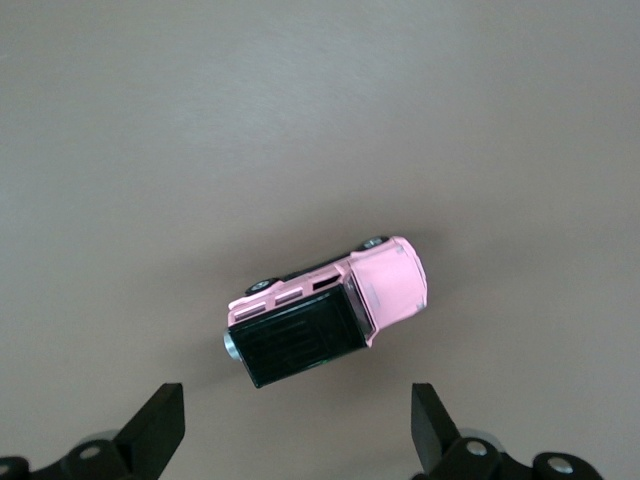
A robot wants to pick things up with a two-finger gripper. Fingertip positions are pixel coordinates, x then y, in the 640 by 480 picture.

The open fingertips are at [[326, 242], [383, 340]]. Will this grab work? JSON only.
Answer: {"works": true}

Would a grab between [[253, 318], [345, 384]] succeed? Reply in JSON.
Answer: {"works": false, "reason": "finger_hits_object"}

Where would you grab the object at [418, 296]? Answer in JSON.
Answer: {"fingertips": [[285, 254], [326, 367]]}

